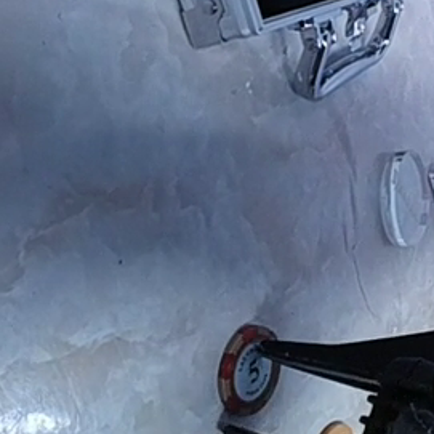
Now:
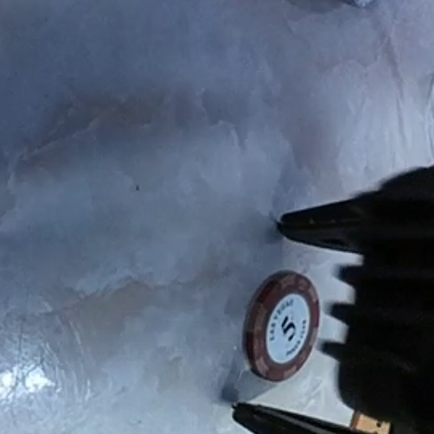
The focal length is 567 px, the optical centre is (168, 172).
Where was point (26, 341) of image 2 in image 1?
[29, 384]
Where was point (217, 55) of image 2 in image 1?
[188, 150]
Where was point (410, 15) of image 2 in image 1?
[366, 101]
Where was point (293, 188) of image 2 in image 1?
[253, 260]
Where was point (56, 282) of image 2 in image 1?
[54, 337]
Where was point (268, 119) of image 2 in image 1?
[231, 202]
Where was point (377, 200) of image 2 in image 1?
moved
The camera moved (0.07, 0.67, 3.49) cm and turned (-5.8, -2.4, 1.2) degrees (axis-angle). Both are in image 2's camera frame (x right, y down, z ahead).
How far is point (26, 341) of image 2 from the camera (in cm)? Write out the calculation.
Same point in image 1: (29, 384)
Lens distortion: too large to triangulate
Depth ~ 13.0 cm
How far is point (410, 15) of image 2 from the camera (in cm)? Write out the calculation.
Same point in image 1: (366, 101)
Lens distortion: too large to triangulate
Depth ~ 26.8 cm
